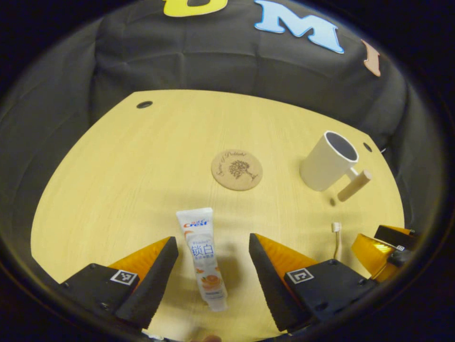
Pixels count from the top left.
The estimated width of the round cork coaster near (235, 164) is 9.5 cm.
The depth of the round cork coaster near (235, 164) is 28.2 cm.
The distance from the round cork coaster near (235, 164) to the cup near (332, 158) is 18.1 cm.
